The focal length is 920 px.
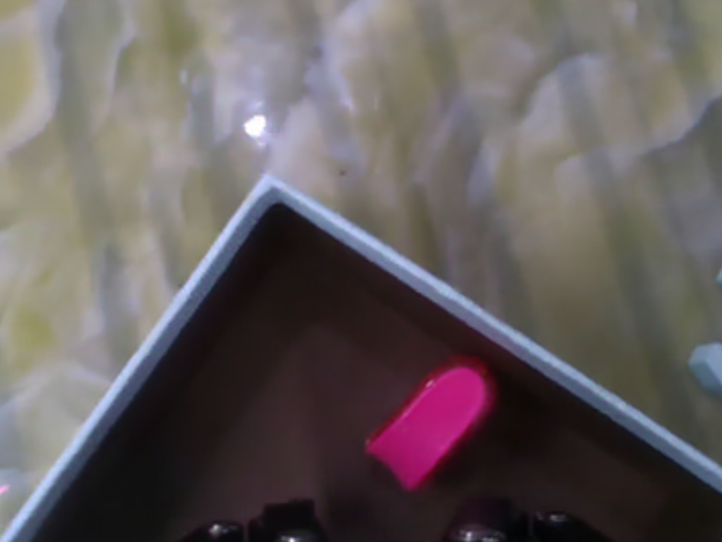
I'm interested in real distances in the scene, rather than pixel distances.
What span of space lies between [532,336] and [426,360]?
0.114 feet

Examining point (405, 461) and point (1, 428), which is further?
point (1, 428)

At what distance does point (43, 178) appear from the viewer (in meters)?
0.294

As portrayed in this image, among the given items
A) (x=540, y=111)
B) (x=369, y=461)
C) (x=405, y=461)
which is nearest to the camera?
(x=405, y=461)

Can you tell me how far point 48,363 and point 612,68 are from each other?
202 mm

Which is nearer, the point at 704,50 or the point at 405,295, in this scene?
the point at 405,295

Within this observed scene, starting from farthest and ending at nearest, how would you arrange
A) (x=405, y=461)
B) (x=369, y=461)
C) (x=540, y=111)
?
(x=540, y=111) > (x=369, y=461) > (x=405, y=461)

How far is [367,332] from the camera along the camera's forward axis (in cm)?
28.6

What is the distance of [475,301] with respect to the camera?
0.290 metres

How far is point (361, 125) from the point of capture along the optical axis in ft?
0.979

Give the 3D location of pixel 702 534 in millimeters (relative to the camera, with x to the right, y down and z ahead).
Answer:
(103, 80, 278)

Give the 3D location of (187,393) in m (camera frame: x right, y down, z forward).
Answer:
(-0.052, 0.037, 0.282)

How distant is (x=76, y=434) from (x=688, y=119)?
0.711 feet

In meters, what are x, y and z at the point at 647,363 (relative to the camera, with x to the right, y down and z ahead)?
(0.090, 0.029, 0.287)

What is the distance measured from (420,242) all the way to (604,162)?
6.6 centimetres

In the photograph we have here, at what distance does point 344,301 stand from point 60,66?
0.118 metres

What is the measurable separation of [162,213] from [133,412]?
0.204ft

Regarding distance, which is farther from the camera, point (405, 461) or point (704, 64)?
point (704, 64)

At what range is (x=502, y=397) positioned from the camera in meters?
0.284

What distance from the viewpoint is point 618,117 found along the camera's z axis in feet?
0.985

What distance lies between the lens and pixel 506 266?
0.957 ft

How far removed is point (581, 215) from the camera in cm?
29.5

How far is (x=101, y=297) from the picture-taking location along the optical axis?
0.288 metres
